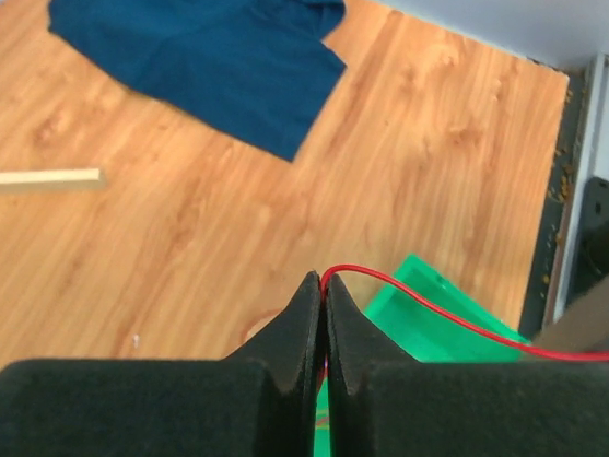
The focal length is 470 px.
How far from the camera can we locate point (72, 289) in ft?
1.53

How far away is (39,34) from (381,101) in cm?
42.1

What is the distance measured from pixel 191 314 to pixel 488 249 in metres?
0.33

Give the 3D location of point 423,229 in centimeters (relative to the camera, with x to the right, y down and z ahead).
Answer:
(13.3, 0.0, 52.1)

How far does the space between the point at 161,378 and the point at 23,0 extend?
2.339ft

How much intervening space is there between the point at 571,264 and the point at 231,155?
0.40 metres

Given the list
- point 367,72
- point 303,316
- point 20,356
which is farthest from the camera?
point 367,72

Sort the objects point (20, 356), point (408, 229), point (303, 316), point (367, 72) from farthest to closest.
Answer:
point (367, 72) → point (408, 229) → point (20, 356) → point (303, 316)

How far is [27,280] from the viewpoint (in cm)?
46.7

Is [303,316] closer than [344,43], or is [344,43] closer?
[303,316]

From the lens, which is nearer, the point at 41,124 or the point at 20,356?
the point at 20,356

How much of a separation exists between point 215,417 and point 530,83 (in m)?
0.69

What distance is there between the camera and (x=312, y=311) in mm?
107

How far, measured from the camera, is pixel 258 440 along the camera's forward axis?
36 millimetres

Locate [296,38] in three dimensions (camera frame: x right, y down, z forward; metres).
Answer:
(-0.009, -0.234, 0.577)

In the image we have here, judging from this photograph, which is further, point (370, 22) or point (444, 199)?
point (370, 22)

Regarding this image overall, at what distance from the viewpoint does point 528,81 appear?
0.61 m

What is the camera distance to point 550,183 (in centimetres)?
57.3

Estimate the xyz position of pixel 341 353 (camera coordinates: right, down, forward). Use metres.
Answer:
(0.007, 0.022, 0.083)

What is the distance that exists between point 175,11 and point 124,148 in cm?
18.6

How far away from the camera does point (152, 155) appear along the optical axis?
1.726ft

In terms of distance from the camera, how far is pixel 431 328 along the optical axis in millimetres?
479

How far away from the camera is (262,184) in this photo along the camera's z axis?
20.69 inches
